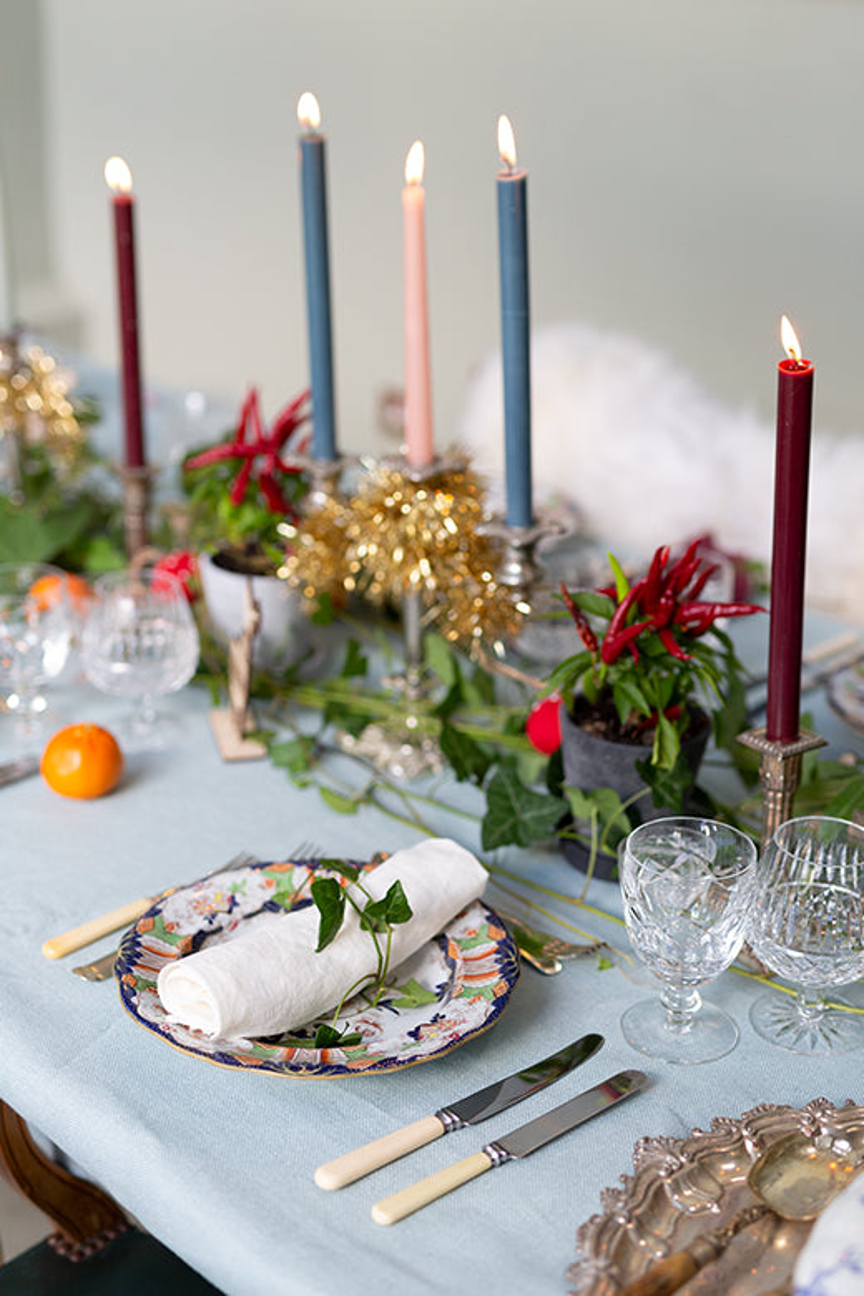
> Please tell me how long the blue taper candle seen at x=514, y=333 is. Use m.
0.29 m.
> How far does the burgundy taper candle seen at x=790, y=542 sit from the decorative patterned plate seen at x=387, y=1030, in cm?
39 cm.
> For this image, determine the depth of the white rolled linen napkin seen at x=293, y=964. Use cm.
131 cm.
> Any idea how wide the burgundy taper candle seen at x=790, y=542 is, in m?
0.02 m.
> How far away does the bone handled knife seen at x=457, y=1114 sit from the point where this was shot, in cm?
127 cm.
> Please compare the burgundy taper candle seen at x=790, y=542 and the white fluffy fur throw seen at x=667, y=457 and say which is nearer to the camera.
The burgundy taper candle.
